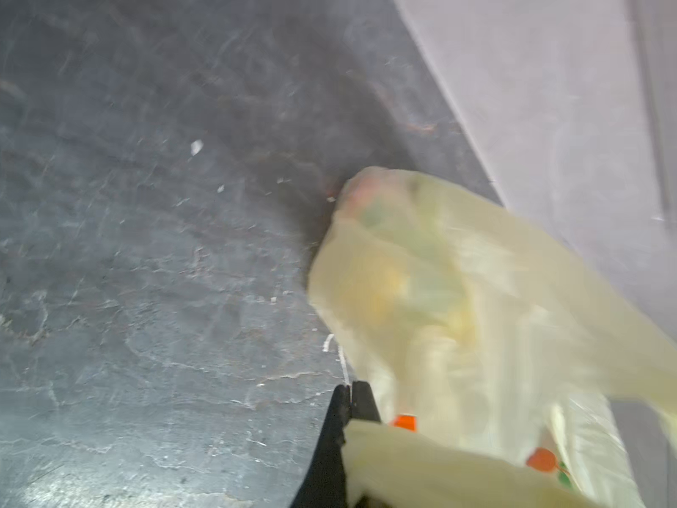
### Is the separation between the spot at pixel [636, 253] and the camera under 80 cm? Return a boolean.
true

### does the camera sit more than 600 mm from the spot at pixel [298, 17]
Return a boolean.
false

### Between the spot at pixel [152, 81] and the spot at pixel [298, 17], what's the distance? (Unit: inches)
About 6.3 in.

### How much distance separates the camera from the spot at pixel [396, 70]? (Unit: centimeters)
About 36.6 cm from the camera.

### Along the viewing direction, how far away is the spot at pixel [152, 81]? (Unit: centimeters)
21.4 cm, roughly.

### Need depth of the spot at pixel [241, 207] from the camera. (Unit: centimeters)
The camera is 25.1 cm from the spot at pixel [241, 207].

